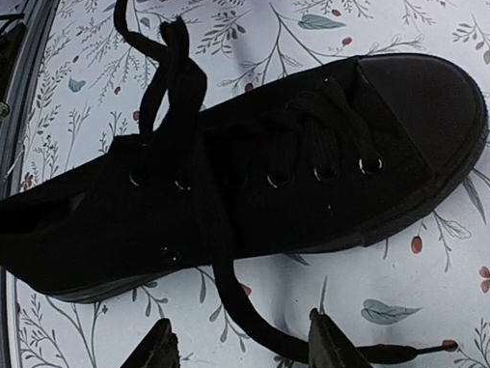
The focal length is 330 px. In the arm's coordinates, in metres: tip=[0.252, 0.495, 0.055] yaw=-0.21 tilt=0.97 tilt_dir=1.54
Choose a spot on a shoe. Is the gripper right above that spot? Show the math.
Shoe: pixel (326, 159)
Spot straight below the gripper: (261, 331)
Error right in the image ~ 0.031 m
Error up in the image ~ 0.055 m
Image right, in the arm's axes = (cos(yaw), sin(yaw)) = (cos(-0.21), sin(-0.21)) = (0.978, -0.208)
Image up, in the arm's axes = (-sin(yaw), cos(yaw)) = (0.208, 0.978)
Move = error right * image right + error up * image up = 0.031 * (0.978, -0.208) + 0.055 * (0.208, 0.978) = (0.042, 0.047) m
New position = tip + move = (0.252, 0.495) + (0.042, 0.047) = (0.294, 0.542) m
Distance to move = sqrt(0.042**2 + 0.047**2) = 0.063 m
Lined up (within 0.02 m)? 0.063 >= 0.02, so no
